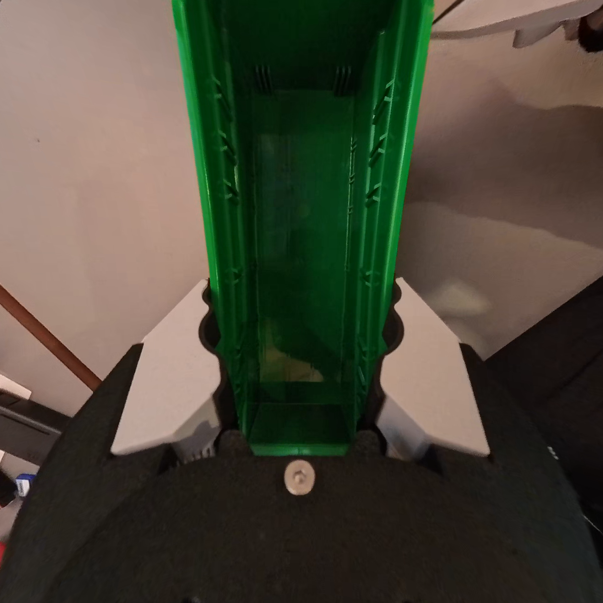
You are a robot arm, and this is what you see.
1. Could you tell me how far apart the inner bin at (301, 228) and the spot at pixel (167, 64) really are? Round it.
about 8 in
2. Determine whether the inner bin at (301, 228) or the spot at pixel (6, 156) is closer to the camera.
the inner bin at (301, 228)
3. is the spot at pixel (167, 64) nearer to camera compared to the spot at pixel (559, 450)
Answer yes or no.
yes
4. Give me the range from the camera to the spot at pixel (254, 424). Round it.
about 8 in
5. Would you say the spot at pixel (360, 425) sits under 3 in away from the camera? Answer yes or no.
no
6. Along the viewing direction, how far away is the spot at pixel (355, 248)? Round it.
about 7 in
